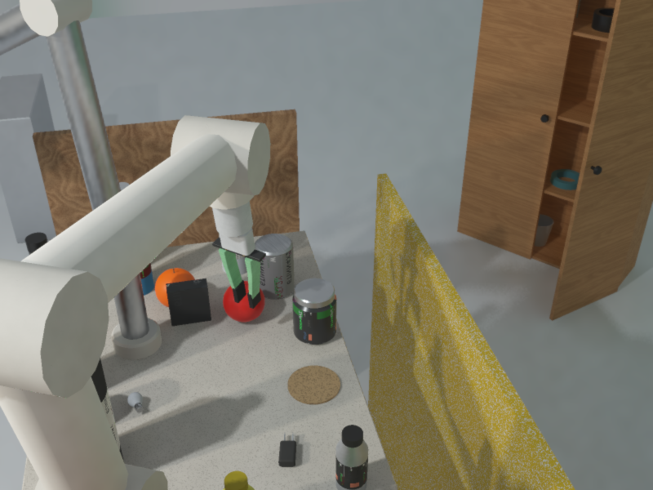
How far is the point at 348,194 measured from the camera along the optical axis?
319.9cm

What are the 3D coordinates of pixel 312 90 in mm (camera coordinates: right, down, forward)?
(-79, -861, 4164)

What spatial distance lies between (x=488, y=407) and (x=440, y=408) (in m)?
0.252

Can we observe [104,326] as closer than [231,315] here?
Yes

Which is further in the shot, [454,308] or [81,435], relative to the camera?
[454,308]

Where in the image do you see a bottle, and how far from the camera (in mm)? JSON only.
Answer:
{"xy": [352, 460], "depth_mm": 1034}

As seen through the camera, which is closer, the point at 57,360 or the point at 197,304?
the point at 57,360

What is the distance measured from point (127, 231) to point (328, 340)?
2.101ft

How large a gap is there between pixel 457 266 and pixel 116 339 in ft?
5.526

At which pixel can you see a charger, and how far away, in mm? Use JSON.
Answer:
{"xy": [287, 452], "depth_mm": 1122}

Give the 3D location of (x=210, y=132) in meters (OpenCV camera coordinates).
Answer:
(-0.165, -0.159, 1.063)

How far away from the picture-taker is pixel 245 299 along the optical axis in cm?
135.6

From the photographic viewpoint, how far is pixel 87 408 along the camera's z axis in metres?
0.705

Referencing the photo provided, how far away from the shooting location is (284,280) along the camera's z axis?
143.3 cm

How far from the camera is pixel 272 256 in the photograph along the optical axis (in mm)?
1395

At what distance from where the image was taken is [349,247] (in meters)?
2.867

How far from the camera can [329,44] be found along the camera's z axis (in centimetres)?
479.5

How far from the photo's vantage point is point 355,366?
2319 millimetres

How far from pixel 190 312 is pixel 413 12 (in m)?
4.447
